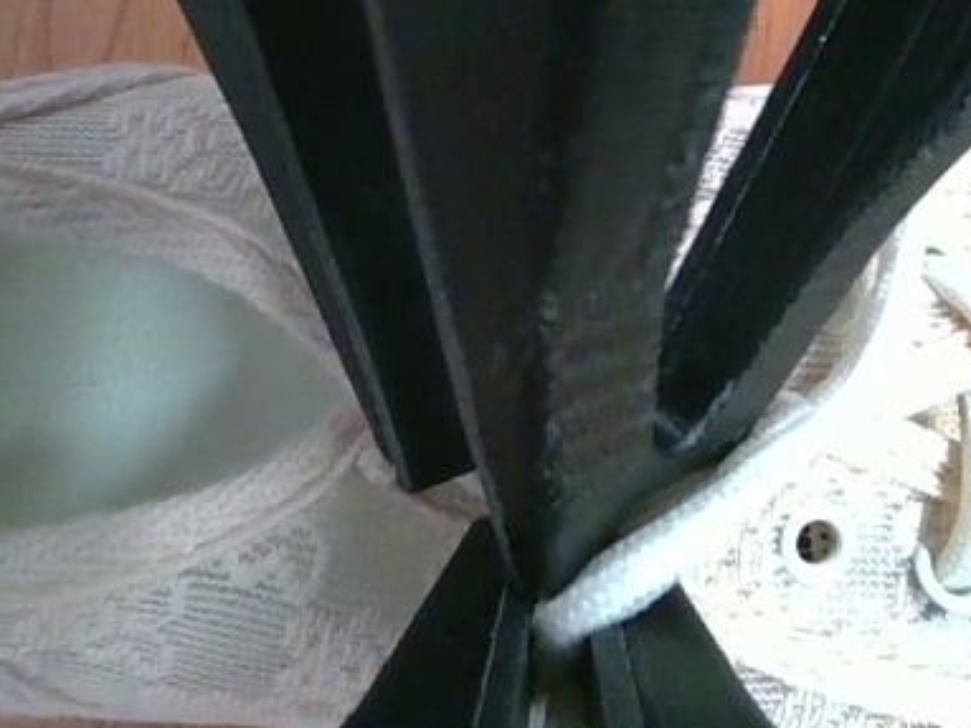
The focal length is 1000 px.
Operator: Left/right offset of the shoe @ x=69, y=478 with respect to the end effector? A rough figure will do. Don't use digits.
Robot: Six centimetres left.
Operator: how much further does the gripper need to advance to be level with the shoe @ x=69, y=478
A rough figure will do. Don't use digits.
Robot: Two centimetres.
